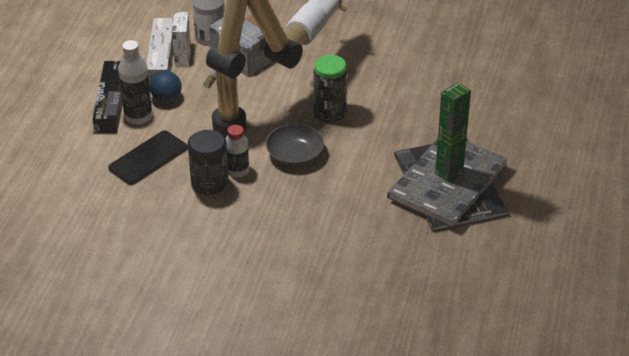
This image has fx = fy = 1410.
Next, the distance between the phone seen at (147, 157) and the book seen at (443, 193).
Answer:
Approx. 59 centimeters.
How much distance lies between the box seen at (160, 47) and the jar seen at (330, 88), point to point?
Answer:
Approx. 42 centimeters.
Give me the range from the camera to the box seen at (160, 47).
Answer:
Approx. 302 centimeters.
